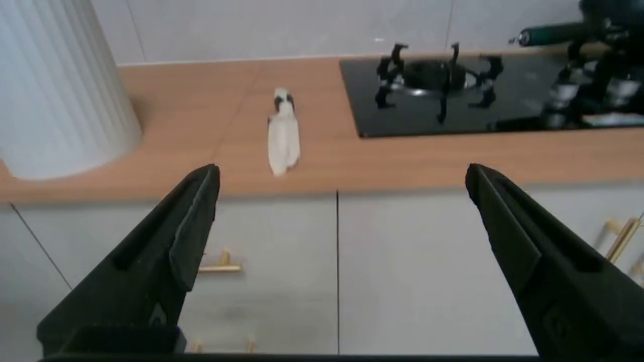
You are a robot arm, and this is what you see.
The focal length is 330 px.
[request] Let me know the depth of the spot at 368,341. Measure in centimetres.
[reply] 62.7
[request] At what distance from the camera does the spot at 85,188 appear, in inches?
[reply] 14.9
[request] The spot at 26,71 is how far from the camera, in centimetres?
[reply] 32.7
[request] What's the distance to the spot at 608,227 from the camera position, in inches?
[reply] 18.1
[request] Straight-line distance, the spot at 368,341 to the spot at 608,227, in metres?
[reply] 0.433
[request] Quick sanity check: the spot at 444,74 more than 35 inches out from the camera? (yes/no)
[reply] No
